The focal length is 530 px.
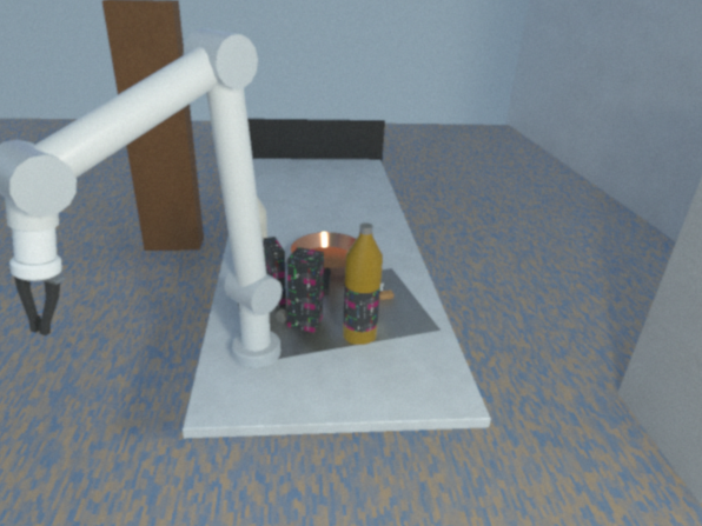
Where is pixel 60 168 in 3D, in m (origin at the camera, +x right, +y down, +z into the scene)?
(-0.408, -0.132, 0.745)

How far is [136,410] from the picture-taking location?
6.742ft

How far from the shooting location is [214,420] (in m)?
1.103

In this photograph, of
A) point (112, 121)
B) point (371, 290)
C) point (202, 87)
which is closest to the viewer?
point (112, 121)

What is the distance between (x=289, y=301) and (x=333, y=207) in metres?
0.799

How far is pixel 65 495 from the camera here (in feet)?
5.632

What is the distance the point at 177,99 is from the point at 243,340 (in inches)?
23.38

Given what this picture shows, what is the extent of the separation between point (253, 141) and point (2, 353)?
1451 mm

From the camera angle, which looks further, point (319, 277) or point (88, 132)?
point (319, 277)

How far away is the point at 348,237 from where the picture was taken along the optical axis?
177.2cm

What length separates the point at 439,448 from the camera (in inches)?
77.13

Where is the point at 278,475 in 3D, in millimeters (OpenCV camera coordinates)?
(-248, 731, 1823)

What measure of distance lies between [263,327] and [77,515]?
1017 mm

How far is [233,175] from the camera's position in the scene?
1016mm

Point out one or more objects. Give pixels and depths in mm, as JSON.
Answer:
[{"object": "bottle", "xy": [362, 288], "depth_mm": 1260}, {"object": "box", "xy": [305, 288], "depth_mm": 1319}]

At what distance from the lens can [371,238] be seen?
1.232 meters

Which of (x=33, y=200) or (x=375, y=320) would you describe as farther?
(x=375, y=320)

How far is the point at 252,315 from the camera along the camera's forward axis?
3.933 feet
